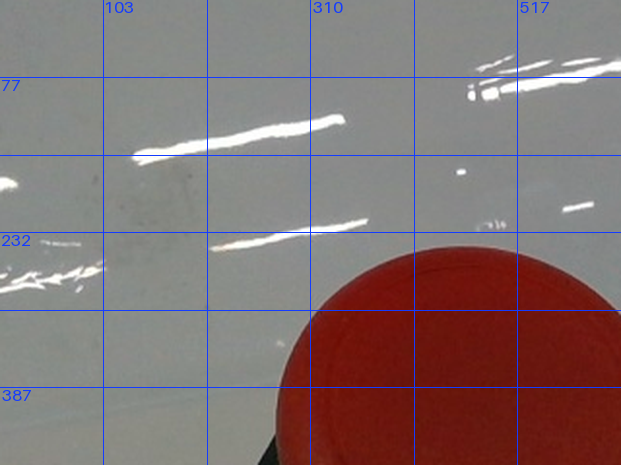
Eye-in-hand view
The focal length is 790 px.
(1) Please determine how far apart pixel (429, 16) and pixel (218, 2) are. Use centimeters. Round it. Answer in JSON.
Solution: {"estimate_cm": 17}
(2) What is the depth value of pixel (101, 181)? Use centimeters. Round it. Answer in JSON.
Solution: {"estimate_cm": 66}
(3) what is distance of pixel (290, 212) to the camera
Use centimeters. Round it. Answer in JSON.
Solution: {"estimate_cm": 64}
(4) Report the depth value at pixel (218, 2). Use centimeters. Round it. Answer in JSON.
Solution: {"estimate_cm": 64}
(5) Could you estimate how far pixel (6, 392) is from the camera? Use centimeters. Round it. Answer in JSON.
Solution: {"estimate_cm": 68}
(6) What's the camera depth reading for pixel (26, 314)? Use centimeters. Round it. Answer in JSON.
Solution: {"estimate_cm": 68}
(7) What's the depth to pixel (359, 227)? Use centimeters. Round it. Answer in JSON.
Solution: {"estimate_cm": 64}
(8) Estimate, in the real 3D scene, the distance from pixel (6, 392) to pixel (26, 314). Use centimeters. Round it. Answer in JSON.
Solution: {"estimate_cm": 7}
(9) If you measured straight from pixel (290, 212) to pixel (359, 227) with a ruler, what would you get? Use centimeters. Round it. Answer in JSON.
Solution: {"estimate_cm": 6}
